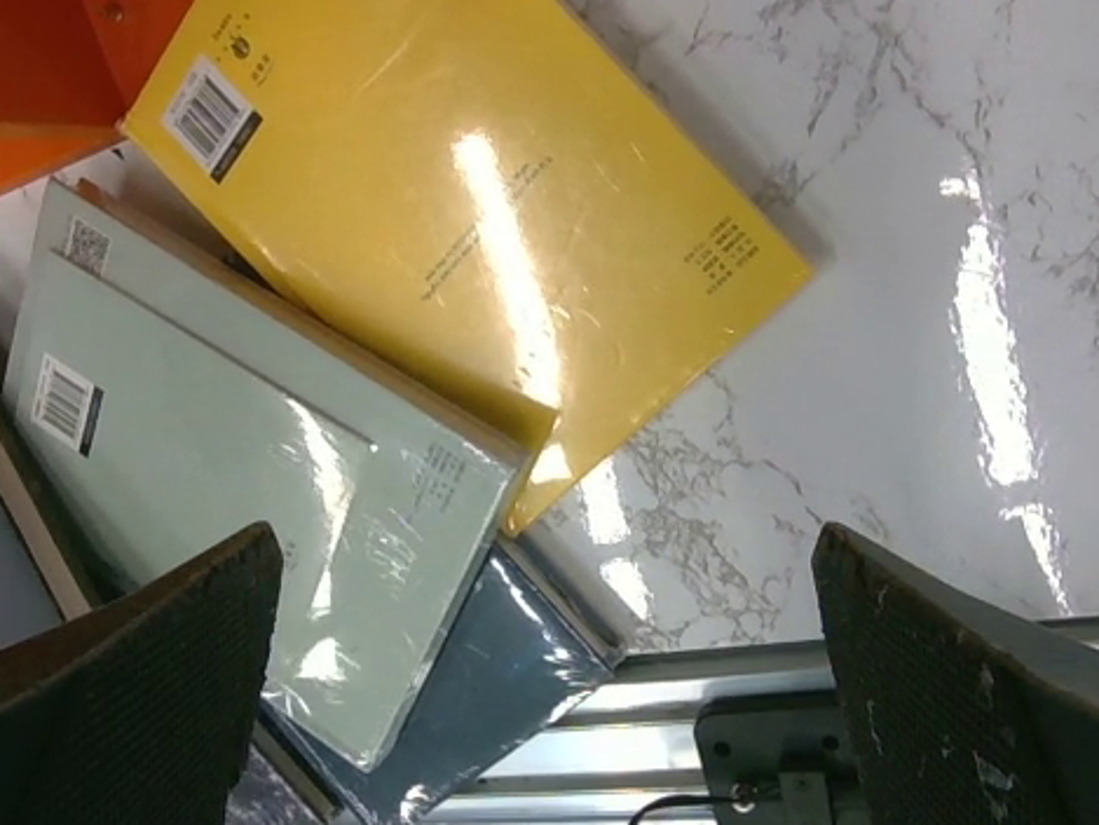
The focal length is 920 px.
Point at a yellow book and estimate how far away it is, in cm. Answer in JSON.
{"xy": [383, 108], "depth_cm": 30.7}
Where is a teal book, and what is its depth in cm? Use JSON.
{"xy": [190, 411], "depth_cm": 34.4}
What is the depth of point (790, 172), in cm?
29.4
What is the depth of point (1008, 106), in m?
0.270
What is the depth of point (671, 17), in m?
0.294
